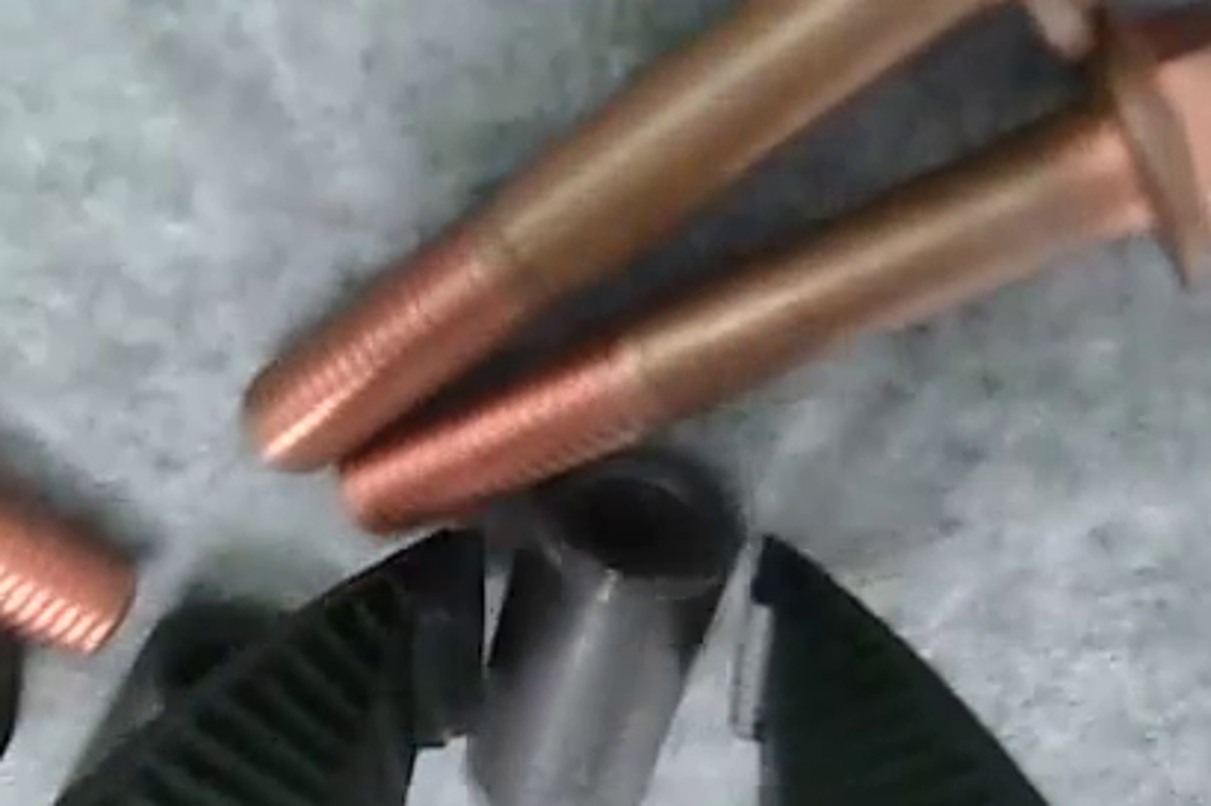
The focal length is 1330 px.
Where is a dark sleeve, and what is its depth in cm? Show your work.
Pixel: (589, 659)
Edge pixels: (497, 619), (692, 668)
Size in the image = √((692 - 497)² + (668 - 619)²) = 201 px
True size ≈ 1.7 cm
Depth = focal length · true size / size in the image = 1330 · 1.7 / 201 = 11.2 cm
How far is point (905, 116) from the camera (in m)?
0.099
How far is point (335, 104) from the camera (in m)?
0.098
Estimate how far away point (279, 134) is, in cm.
9.9
